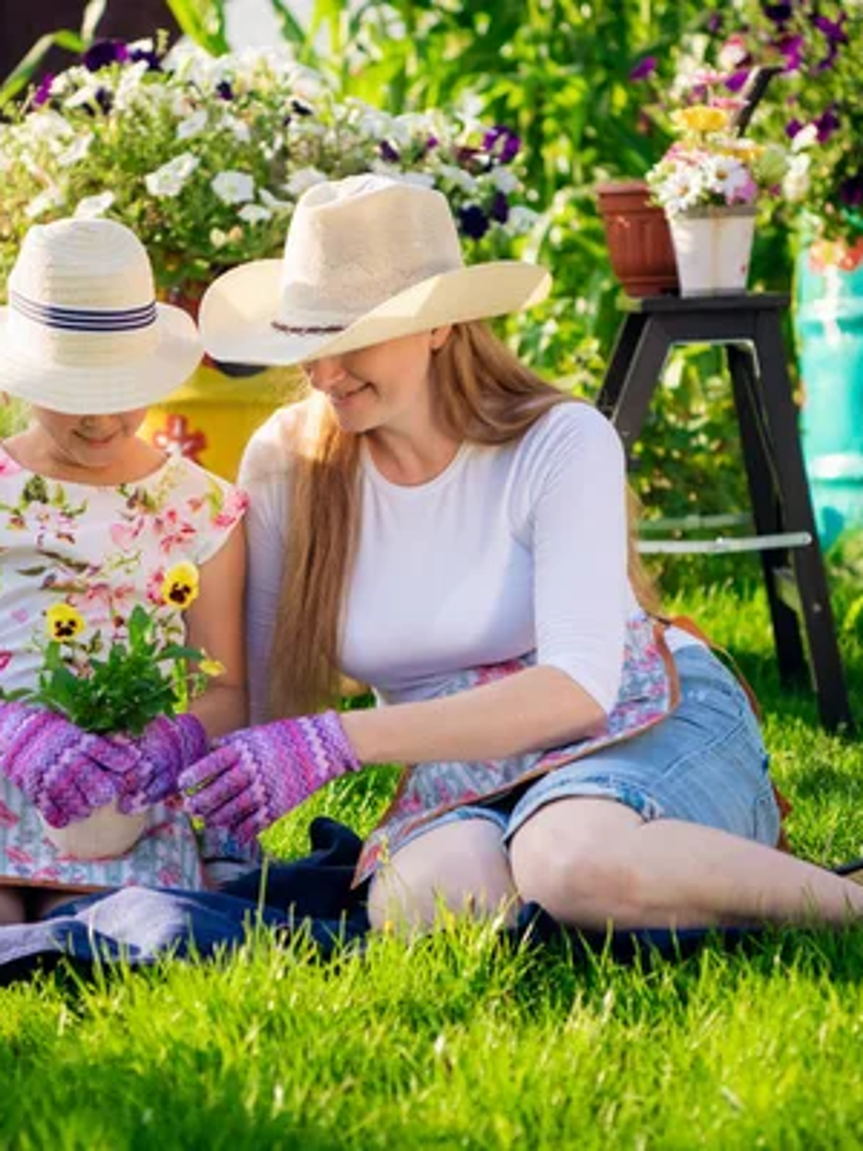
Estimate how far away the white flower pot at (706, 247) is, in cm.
428.5
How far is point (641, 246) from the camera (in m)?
4.387
